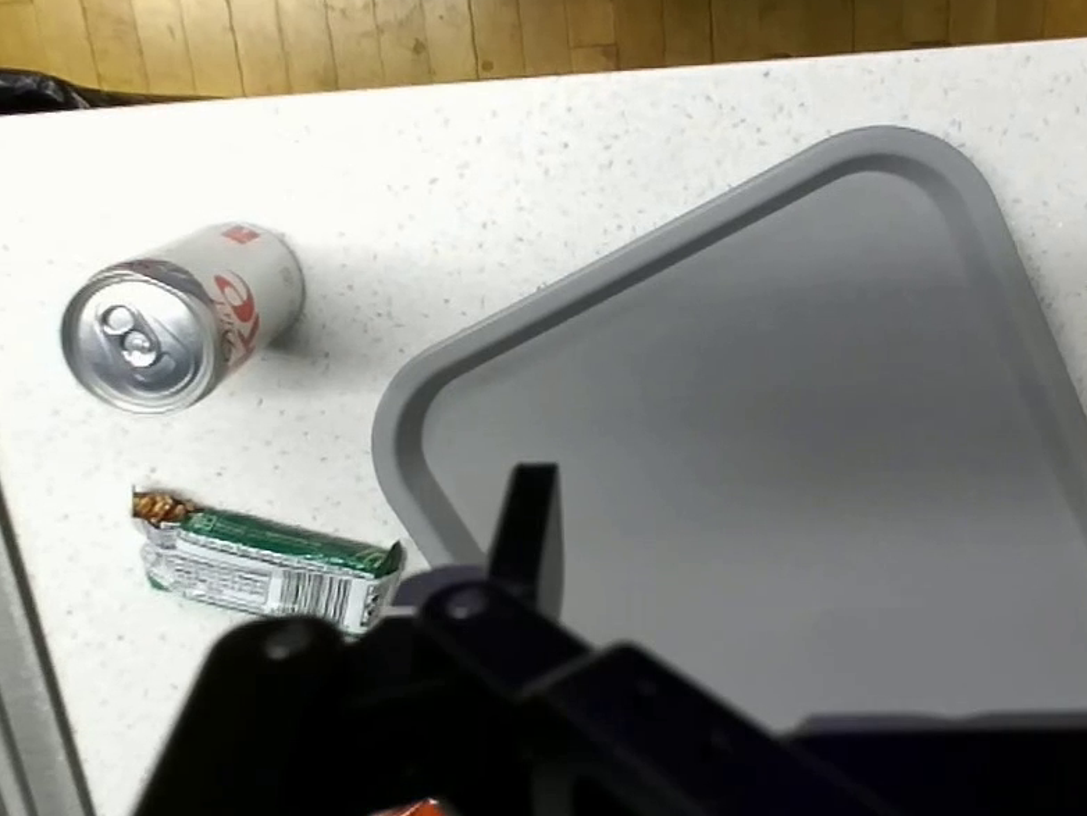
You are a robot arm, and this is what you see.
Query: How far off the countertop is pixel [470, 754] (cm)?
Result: 36.5
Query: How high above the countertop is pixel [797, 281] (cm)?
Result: 0.0
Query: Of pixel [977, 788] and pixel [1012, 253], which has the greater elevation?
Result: pixel [977, 788]
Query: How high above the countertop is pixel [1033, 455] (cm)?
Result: 0.0
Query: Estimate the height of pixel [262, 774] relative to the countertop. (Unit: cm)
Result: 38.3
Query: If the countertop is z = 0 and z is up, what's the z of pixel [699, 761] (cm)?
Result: 38.8
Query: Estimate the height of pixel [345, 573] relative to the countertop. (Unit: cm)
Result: 2.2
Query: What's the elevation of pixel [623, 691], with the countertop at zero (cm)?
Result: 37.8
